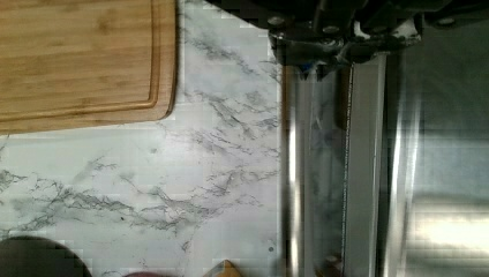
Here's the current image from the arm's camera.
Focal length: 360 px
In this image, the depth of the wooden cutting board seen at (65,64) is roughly 39.5 cm.
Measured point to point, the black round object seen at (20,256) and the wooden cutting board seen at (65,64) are 21.7 cm apart.
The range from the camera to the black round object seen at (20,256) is 38.8 cm.
